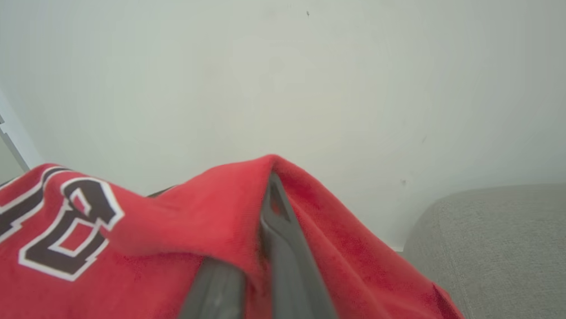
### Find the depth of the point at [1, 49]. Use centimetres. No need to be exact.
65 centimetres

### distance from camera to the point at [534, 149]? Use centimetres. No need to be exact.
47 centimetres

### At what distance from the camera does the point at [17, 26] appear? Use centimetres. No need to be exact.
61 centimetres

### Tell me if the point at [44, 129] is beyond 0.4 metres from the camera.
yep

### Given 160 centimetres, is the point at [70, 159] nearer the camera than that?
yep

